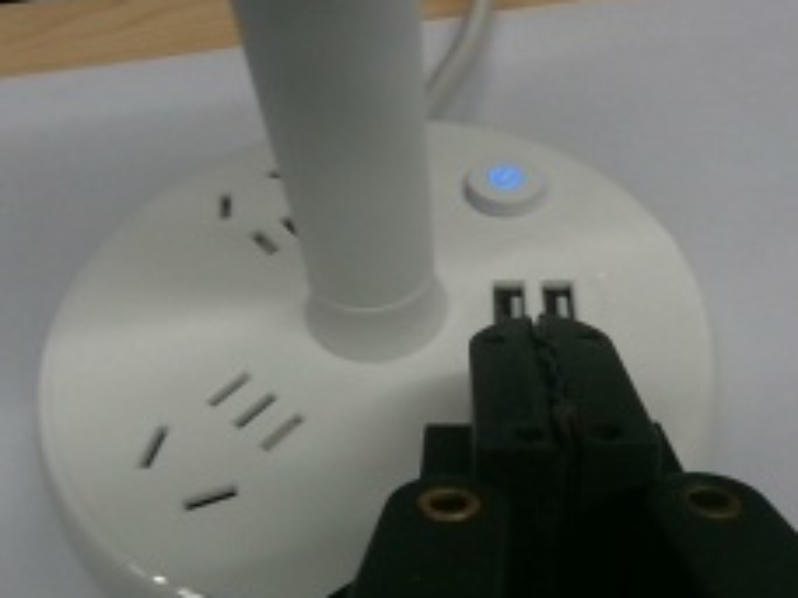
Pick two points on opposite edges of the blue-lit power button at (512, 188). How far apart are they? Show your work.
True size: about 1.5 cm
Edge pixels: (467, 188), (544, 188)
Apparent size = 544 - 467 = 77 px
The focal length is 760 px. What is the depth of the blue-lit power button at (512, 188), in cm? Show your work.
Distance = focal length * true size / apparent size = 760 * 1.5 / 77 = 14.8 cm
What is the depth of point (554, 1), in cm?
30.1
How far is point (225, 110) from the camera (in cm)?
22.6
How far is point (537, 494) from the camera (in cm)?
7.6
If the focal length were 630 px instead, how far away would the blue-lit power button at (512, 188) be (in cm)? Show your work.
Distance = focal length * true size / apparent size = 630 * 1.5 / 77 = 12.3 cm
